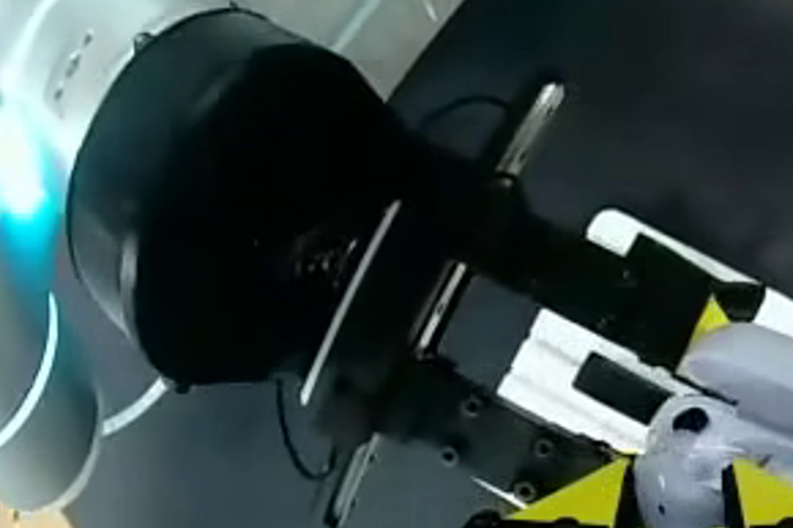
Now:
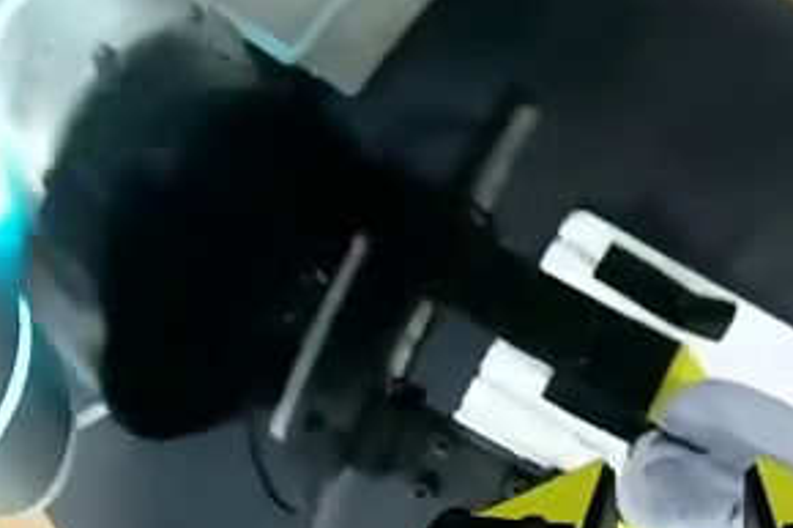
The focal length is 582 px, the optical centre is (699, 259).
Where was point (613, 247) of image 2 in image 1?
[641, 238]
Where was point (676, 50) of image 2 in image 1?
[696, 53]
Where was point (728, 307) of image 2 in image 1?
[757, 293]
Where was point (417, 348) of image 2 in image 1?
[445, 316]
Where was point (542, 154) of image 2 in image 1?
[570, 156]
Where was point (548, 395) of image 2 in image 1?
[578, 384]
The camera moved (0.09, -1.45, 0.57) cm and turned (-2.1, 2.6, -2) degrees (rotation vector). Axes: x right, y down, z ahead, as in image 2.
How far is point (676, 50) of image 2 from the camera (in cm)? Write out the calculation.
Same point in image 1: (696, 53)
Lens distortion: too large to triangulate
Depth by eye ≈ 32.8 cm
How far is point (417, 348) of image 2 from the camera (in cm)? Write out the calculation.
Same point in image 1: (445, 316)
Lens distortion: too large to triangulate
Depth by eye ≈ 13.1 cm
